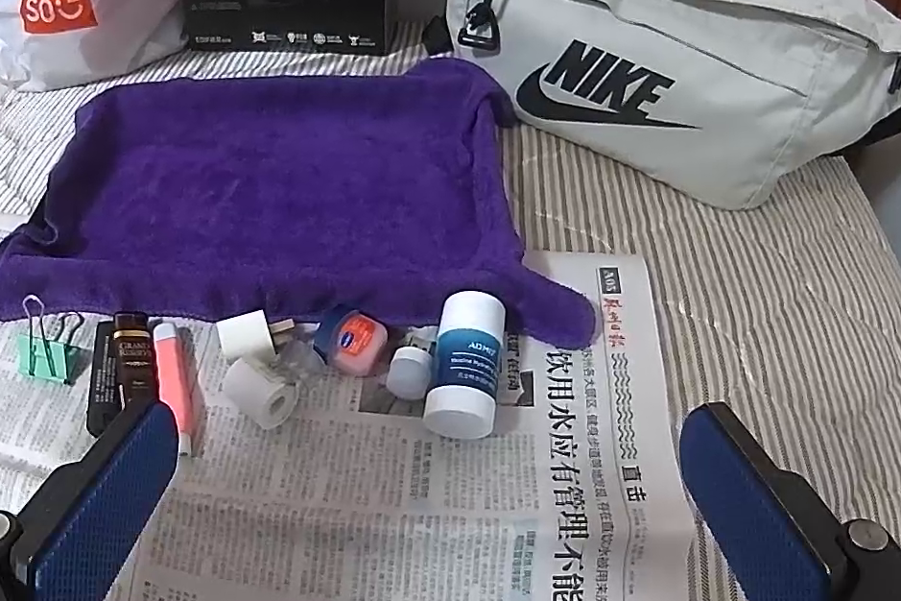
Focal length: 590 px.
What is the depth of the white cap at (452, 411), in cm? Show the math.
Physical size ≈ 3.4 cm
Opposite edges: (425, 408), (493, 416)
Size in pixels = √((493 − 425)² + (416 − 408)²) = 68 px
Depth = focal length × physical size ÷ size in pixels = 590 × 3.4 ÷ 68 = 29.5 cm
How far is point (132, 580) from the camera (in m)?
0.227
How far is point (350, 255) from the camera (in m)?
0.381
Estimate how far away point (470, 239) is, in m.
0.392
